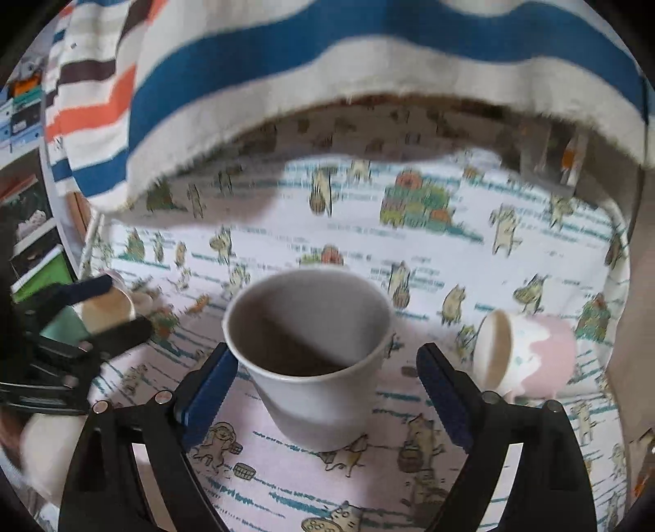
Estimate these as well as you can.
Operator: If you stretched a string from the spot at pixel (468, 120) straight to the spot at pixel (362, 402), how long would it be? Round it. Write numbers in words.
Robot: thirty-nine centimetres
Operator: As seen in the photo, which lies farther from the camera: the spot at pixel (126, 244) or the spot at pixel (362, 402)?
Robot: the spot at pixel (126, 244)
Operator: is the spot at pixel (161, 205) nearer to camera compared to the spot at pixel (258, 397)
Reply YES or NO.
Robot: NO
